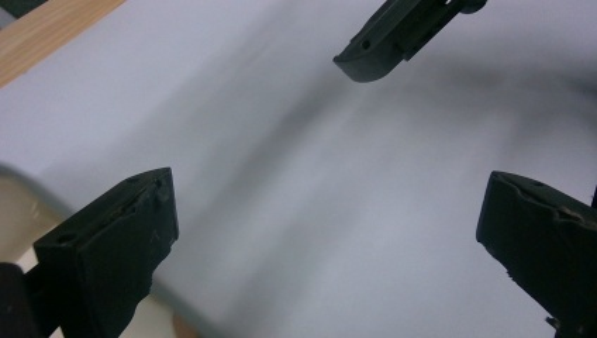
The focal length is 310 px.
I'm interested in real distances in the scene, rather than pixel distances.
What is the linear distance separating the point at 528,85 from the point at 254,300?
33.8cm

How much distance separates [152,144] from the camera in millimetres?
269

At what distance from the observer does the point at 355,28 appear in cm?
33.0

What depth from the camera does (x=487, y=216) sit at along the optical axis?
8.5 centimetres

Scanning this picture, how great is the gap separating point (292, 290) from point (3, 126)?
294 millimetres

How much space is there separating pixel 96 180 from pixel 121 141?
40 millimetres

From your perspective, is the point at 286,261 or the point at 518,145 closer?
the point at 286,261

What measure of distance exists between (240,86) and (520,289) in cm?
29.2

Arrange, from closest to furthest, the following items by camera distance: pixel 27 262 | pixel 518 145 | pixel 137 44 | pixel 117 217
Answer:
pixel 117 217 < pixel 27 262 < pixel 518 145 < pixel 137 44

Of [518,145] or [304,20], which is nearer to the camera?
[518,145]

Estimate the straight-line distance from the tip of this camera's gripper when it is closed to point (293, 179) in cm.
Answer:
14.7

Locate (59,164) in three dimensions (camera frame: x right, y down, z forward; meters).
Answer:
(-0.204, -0.004, 0.259)

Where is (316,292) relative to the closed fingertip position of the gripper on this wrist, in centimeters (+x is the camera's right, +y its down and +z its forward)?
(0.3, 8.3, 11.0)

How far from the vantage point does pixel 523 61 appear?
0.325m

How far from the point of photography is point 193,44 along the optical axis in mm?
319

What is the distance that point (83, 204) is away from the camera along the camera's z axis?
0.801ft

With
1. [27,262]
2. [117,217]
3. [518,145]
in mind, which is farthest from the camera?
[518,145]

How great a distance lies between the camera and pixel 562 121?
295 millimetres

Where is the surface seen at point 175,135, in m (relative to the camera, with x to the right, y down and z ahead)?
(-0.111, -0.030, 0.273)

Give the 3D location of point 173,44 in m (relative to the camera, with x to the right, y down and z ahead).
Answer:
(-0.130, -0.131, 0.318)

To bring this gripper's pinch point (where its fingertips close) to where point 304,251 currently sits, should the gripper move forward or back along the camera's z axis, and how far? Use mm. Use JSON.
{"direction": "forward", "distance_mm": 122}

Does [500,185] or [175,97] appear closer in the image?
[500,185]

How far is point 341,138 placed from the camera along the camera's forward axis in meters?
0.278

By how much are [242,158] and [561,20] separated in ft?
1.307

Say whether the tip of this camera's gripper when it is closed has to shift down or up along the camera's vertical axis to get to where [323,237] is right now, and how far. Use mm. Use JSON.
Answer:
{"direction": "down", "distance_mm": 46}

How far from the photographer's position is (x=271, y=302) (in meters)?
0.219

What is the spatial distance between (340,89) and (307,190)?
0.112 metres
